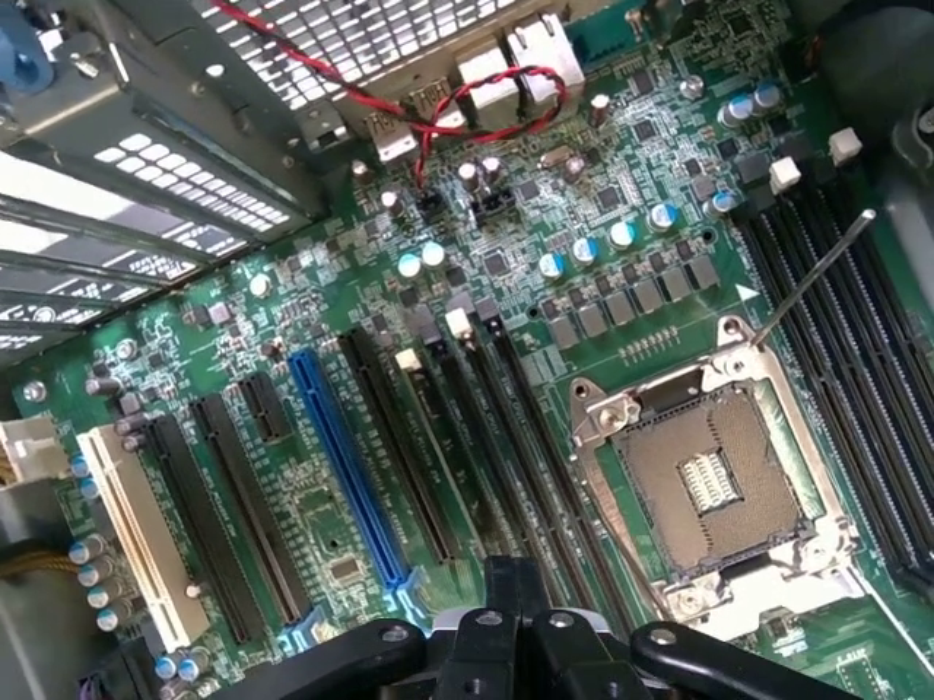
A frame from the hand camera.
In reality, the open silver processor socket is 3.1 inches wide.
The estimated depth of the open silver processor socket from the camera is 8.0 inches.
